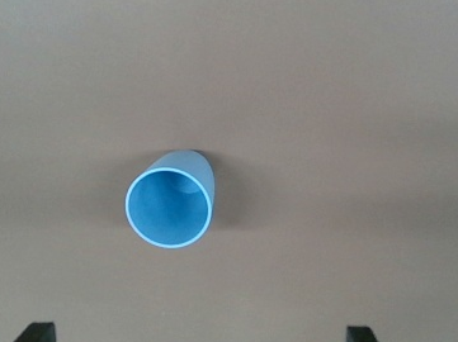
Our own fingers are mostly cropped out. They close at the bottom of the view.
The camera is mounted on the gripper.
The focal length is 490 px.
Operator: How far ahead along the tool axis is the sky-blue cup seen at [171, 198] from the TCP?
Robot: ~362 millimeters.
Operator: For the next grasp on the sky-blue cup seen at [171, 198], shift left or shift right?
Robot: Left.
